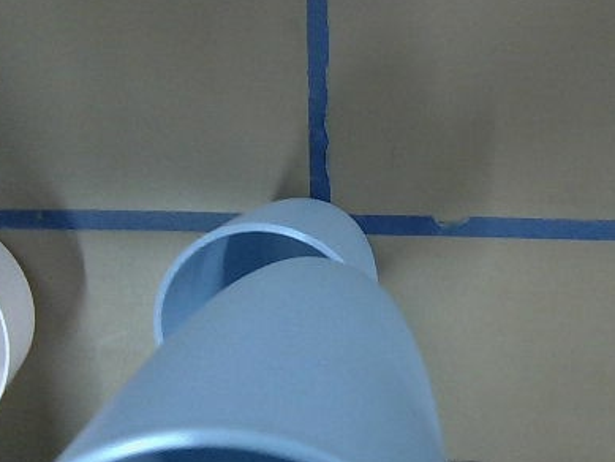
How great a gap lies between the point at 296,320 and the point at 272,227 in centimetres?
10.3

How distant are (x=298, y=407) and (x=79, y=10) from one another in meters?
0.278

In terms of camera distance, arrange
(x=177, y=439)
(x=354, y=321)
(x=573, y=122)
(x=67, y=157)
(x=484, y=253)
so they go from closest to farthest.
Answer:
1. (x=177, y=439)
2. (x=354, y=321)
3. (x=573, y=122)
4. (x=484, y=253)
5. (x=67, y=157)

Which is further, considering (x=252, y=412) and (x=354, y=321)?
(x=354, y=321)

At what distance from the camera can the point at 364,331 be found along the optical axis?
0.542ft

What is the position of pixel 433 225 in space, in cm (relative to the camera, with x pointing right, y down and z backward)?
(6.0, -0.3, -34.2)

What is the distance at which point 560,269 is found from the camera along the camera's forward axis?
335 millimetres

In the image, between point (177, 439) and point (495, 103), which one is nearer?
point (177, 439)

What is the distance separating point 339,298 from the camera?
0.179 m

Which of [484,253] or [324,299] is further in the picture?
[484,253]

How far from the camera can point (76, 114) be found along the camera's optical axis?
0.361m

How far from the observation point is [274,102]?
0.342 m

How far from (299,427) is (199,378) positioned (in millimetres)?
24

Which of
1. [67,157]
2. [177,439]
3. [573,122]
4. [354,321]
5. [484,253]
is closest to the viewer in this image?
[177,439]

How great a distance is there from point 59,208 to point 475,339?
0.701 ft

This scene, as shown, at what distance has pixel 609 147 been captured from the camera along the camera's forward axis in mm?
318

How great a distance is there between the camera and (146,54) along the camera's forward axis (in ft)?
1.142

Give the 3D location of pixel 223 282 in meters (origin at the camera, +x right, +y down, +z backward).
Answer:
(-0.034, 0.021, -0.306)

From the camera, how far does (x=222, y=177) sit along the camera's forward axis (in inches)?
14.00

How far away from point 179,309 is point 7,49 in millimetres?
171

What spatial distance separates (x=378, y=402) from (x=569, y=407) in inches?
9.77

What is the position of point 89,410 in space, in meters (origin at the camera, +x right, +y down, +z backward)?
(-0.114, 0.095, -0.399)

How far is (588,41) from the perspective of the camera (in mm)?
309
